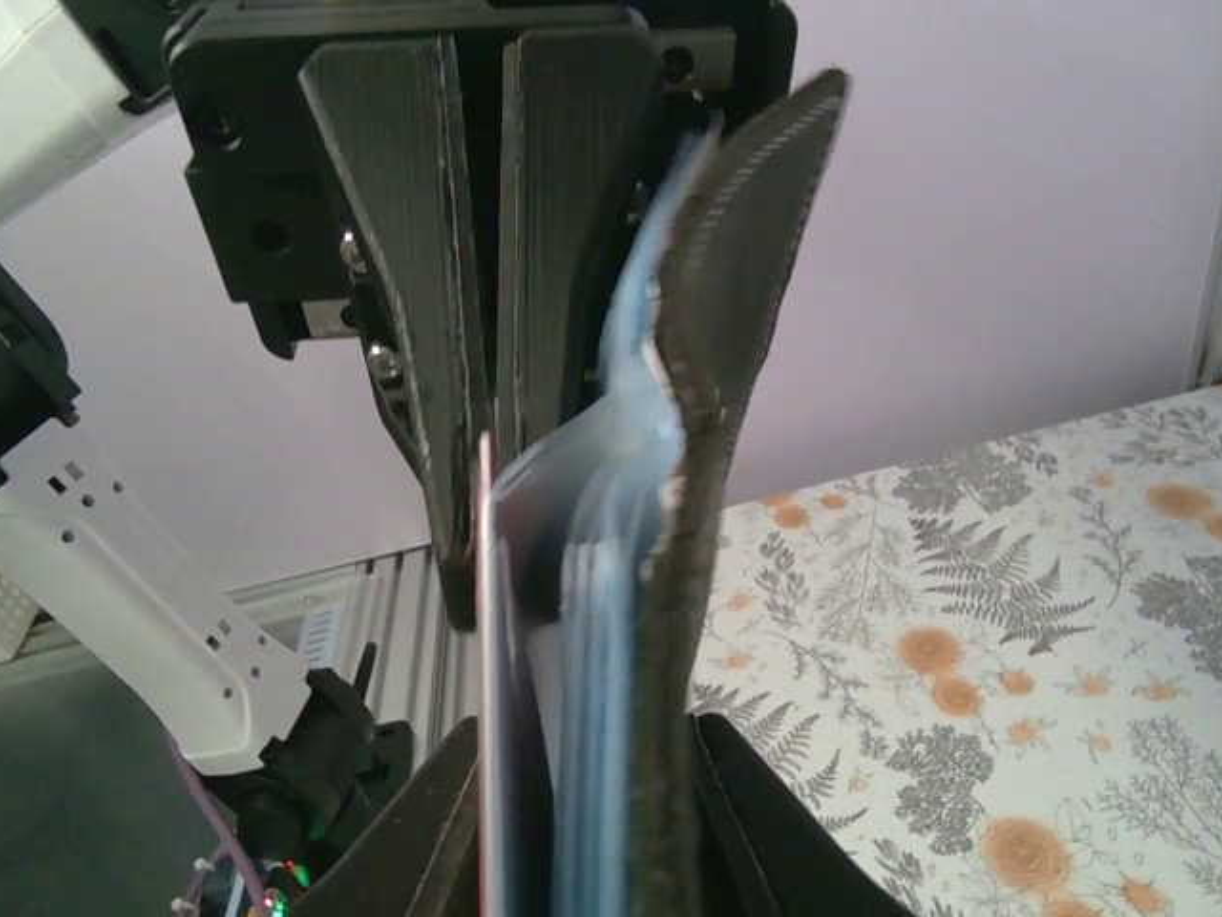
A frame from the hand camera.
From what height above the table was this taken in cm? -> It's 46.9 cm up.
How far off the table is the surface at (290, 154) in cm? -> It's 44.7 cm up.
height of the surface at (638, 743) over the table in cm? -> It's 40.9 cm up.
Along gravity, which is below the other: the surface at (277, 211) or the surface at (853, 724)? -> It's the surface at (853, 724).
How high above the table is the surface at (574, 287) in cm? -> It's 43.3 cm up.
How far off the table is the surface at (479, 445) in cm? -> It's 42.4 cm up.
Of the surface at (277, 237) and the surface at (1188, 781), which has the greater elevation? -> The surface at (277, 237) is higher.
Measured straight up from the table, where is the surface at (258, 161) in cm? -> It's 44.7 cm up.
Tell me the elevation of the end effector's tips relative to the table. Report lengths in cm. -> I'd estimate 38.8 cm.
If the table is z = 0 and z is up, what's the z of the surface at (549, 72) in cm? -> It's 45.1 cm up.
